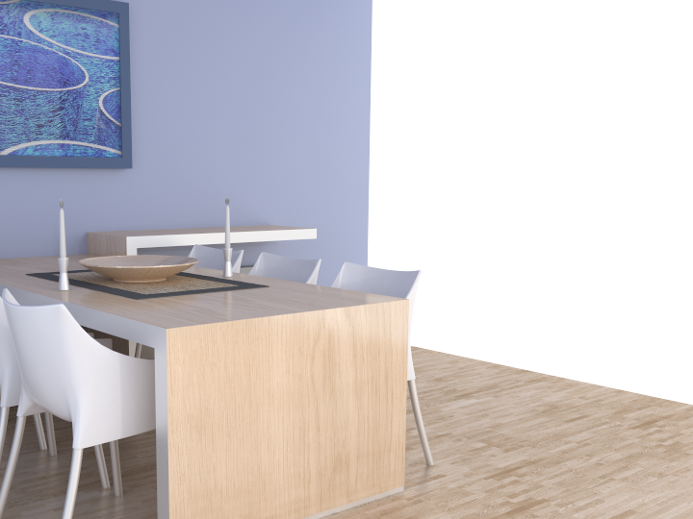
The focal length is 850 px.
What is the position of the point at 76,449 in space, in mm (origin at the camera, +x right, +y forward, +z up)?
(-781, 2405, -550)

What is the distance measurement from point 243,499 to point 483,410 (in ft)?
6.32

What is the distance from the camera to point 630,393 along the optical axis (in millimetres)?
4698

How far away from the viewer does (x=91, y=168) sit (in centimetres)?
469

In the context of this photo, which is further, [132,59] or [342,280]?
[132,59]

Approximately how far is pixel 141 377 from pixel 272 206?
3122mm

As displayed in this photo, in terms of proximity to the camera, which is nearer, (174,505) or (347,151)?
(174,505)

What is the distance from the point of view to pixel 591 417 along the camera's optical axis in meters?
4.20

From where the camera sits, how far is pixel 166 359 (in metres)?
2.41

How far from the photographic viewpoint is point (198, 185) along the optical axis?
5173 millimetres

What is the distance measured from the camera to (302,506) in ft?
9.21

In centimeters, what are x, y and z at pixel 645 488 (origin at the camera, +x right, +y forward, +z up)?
(112, 324, -86)

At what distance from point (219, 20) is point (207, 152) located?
0.79 m

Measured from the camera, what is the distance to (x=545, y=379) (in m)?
5.00

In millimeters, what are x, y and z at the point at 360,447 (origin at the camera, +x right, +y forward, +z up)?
(49, 2968, -659)

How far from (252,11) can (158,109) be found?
93cm

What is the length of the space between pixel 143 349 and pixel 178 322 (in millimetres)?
2511

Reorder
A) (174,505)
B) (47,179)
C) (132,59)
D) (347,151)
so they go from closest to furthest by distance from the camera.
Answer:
(174,505) < (47,179) < (132,59) < (347,151)

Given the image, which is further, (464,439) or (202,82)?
(202,82)

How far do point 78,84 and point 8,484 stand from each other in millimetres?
2495

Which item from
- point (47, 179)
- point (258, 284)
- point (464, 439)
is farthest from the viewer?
point (47, 179)

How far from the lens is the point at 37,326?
2.40 m

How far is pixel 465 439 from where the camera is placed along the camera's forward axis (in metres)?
3.79
